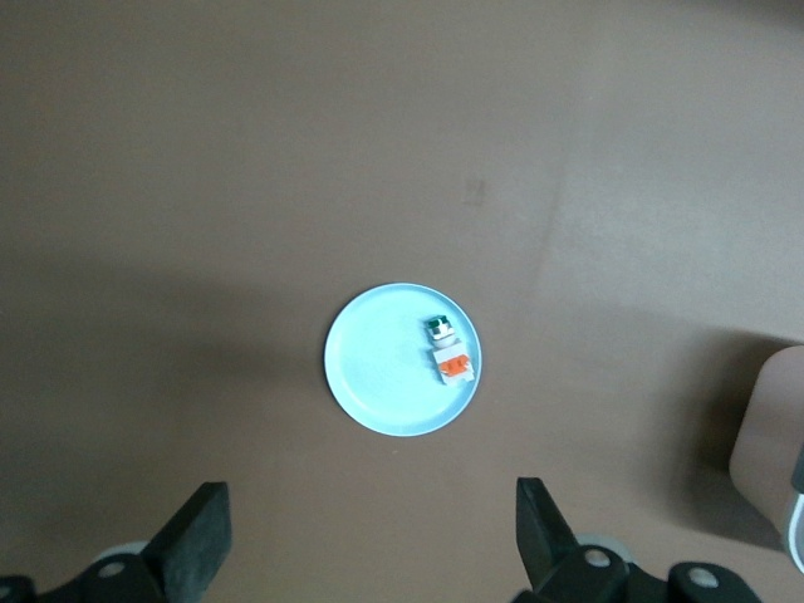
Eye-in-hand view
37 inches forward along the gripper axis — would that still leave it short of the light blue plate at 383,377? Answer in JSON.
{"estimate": false}
